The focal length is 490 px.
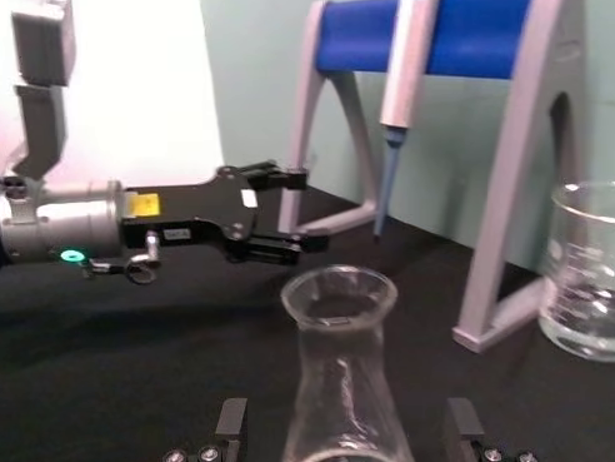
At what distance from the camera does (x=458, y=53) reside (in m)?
0.392

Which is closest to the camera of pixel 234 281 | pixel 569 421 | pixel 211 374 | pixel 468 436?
pixel 468 436

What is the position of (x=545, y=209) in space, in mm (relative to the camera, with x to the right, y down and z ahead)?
(235, -21, 477)

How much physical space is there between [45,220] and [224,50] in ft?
2.350

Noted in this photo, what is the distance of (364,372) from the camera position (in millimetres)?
189

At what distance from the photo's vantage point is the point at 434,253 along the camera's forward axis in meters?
0.559

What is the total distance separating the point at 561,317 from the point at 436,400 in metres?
0.123

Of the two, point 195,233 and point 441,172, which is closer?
point 195,233

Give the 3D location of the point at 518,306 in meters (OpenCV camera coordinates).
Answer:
(0.182, 0.065, 0.416)

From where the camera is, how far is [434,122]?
571 mm

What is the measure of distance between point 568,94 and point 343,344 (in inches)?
11.26

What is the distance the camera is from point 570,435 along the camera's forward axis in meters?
0.299

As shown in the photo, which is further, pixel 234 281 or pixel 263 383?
pixel 234 281

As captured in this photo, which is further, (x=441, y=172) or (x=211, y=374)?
(x=441, y=172)

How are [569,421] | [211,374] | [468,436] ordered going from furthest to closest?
1. [211,374]
2. [569,421]
3. [468,436]

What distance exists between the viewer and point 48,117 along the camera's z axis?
28.8 cm

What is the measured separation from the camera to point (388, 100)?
41.7 cm

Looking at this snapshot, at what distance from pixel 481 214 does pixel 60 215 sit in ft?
1.365

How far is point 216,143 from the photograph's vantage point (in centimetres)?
110.1

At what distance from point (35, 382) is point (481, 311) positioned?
1.181ft

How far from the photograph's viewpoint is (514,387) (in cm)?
34.3

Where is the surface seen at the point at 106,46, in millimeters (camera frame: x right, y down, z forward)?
(-373, -341, 944)

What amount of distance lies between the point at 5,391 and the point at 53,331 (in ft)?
0.277
